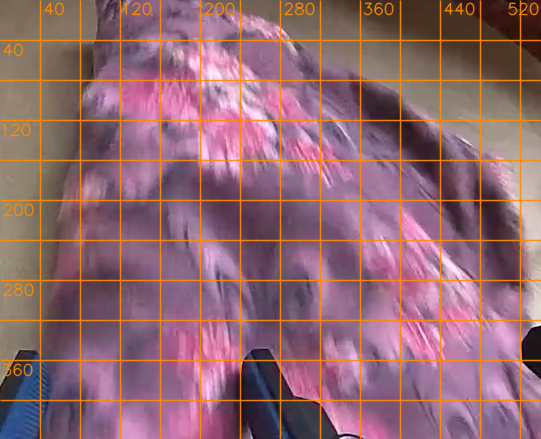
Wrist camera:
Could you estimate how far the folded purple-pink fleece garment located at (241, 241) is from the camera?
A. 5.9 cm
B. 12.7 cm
B
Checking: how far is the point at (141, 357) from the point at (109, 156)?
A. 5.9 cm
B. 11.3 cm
A
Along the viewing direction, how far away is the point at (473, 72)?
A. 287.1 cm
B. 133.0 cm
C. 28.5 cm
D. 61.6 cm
C
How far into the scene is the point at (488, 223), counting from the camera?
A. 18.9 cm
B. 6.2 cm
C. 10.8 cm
A
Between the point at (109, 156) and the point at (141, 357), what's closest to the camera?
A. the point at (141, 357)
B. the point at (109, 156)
A
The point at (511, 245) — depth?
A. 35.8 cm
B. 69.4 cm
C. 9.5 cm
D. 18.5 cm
D
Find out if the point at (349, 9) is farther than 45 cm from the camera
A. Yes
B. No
B
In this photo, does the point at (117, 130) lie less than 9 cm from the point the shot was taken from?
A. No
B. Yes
A
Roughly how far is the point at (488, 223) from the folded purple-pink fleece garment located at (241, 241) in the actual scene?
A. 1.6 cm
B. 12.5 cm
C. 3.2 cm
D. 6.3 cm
B
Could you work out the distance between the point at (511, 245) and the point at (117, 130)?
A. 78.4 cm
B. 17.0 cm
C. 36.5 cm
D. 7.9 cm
B
